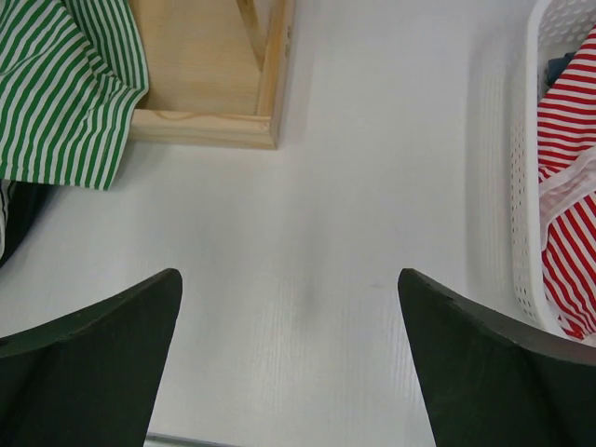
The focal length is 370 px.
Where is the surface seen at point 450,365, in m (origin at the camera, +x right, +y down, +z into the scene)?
(0.043, 0.039, 0.102)

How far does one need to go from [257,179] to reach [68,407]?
34.4 centimetres

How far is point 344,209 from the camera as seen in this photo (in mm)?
392

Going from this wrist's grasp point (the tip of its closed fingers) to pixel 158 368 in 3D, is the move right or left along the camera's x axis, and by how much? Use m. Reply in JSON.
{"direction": "left", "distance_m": 0.045}

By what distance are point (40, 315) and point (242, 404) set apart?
9.86 inches

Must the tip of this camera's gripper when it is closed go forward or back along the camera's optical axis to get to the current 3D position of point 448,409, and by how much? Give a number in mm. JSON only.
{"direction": "back", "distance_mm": 46}

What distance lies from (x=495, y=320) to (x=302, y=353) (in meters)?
0.299

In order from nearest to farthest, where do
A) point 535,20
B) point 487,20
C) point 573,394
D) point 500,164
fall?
point 573,394
point 535,20
point 500,164
point 487,20

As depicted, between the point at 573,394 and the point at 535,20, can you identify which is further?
the point at 535,20

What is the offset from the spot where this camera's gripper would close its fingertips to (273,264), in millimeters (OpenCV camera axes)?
(-22, 20, 240)

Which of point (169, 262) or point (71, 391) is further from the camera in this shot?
point (169, 262)

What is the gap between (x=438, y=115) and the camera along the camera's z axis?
1.311ft

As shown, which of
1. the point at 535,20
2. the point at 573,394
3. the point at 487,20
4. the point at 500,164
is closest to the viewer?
the point at 573,394

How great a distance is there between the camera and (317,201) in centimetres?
39.6

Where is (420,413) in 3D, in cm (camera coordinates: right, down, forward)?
(11.9, 18.1, 35.0)

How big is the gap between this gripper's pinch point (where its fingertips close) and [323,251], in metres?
0.239

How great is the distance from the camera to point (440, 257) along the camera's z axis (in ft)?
1.223

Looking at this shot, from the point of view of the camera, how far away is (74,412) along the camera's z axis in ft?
0.255

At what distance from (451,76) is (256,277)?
0.310 meters

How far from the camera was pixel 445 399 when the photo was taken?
0.346ft

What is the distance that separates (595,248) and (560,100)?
144 mm

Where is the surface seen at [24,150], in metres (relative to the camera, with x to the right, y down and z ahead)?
(-0.274, -0.076, 0.361)

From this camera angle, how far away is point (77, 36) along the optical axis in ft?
1.269

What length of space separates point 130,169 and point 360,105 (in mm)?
277

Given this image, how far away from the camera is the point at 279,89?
1.272ft

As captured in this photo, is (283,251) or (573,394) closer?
(573,394)

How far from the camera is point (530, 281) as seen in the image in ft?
0.925
